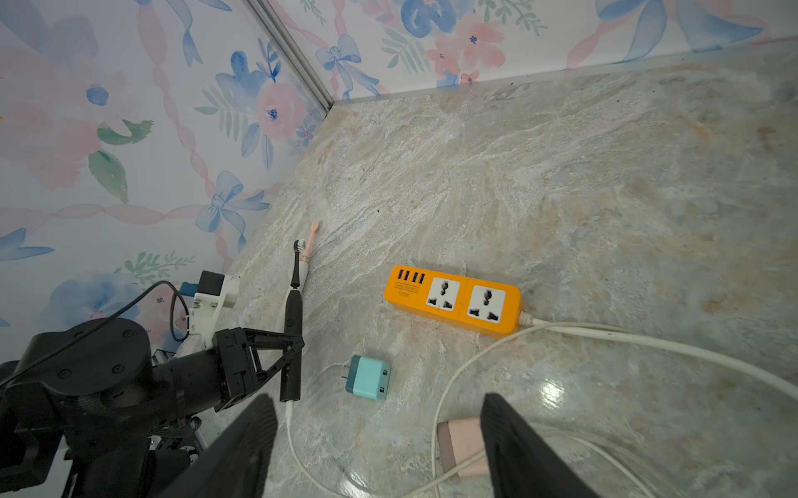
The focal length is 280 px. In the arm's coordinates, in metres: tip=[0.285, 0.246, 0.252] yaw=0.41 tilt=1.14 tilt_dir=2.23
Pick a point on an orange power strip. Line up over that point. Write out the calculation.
Orange power strip: pixel (478, 305)
Where the gripper would land: (501, 443)
Offset right in the picture ≈ 0.008 m (measured parallel to the ground, though from here the point appears left of the landing spot)
Offset up in the picture ≈ 0.116 m
Picture right, in the arm's axes = (cos(yaw), sin(yaw)) = (cos(0.41), sin(0.41)) = (0.917, 0.399)
Picture up, in the arm's axes = (-sin(yaw), cos(yaw)) = (-0.399, 0.917)
Move = offset right × picture right + offset up × picture up = 0.008 × (0.917, 0.399) + 0.116 × (-0.399, 0.917) = (-0.039, 0.110) m
Target = tip + move = (0.285, 0.246) + (-0.039, 0.110) = (0.246, 0.356) m
Length of the move = √((-0.039)² + 0.110²) = 0.117 m
Lined up before the move (within 0.02 m)? 0.117 ≥ 0.02, so no
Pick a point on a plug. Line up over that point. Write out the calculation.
Plug: pixel (370, 372)
Where the gripper would land: (501, 443)
Offset right in the picture ≈ -0.128 m
Offset up in the picture ≈ 0.067 m
Picture right, in the arm's axes = (cos(yaw), sin(yaw)) = (cos(0.41), sin(0.41)) = (0.917, 0.399)
Picture up, in the arm's axes = (-sin(yaw), cos(yaw)) = (-0.399, 0.917)
Move = offset right × picture right + offset up × picture up = -0.128 × (0.917, 0.399) + 0.067 × (-0.399, 0.917) = (-0.144, 0.010) m
Target = tip + move = (0.285, 0.246) + (-0.144, 0.010) = (0.141, 0.256) m
Length of the move = √((-0.144)² + 0.010²) = 0.144 m
Lined up before the move (within 0.02 m)? 0.144 ≥ 0.02, so no
